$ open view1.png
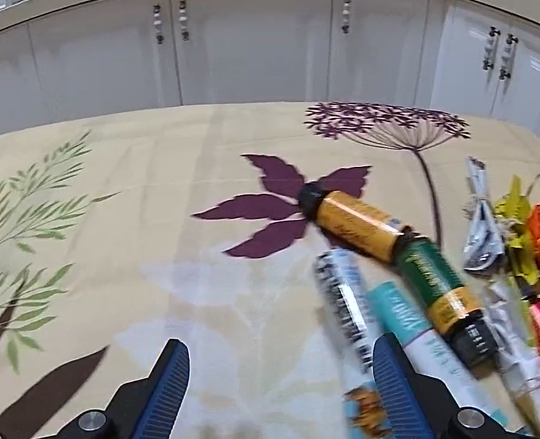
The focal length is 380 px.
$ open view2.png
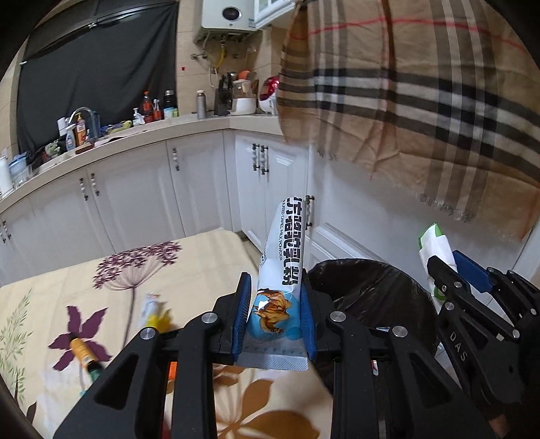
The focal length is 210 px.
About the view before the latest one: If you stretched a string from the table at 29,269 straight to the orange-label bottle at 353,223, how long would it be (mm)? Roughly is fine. 201
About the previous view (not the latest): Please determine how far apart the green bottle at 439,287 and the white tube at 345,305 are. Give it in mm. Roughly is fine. 54
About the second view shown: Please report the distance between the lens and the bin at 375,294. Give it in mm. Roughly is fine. 371
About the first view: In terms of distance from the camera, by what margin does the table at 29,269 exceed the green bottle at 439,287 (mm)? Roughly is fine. 40
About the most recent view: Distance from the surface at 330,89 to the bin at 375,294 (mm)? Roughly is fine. 439
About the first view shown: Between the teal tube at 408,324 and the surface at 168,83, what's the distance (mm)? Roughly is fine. 1031
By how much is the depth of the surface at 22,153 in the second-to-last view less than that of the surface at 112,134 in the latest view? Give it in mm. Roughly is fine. 660
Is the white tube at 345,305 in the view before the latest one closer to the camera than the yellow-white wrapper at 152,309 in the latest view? Yes
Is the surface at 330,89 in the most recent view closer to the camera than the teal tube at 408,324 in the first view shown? No
